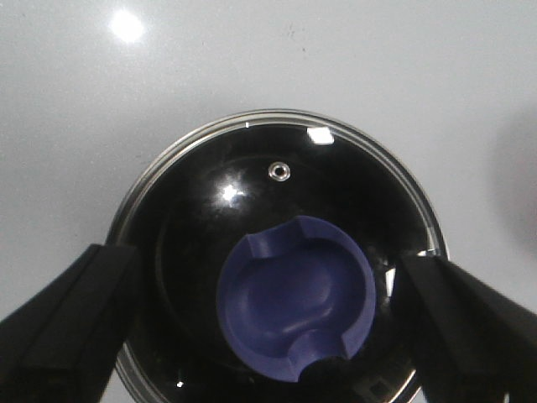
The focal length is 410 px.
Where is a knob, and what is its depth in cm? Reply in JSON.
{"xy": [295, 306], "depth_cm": 15.8}
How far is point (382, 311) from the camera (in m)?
0.245
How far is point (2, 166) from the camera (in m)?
0.276
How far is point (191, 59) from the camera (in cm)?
29.7
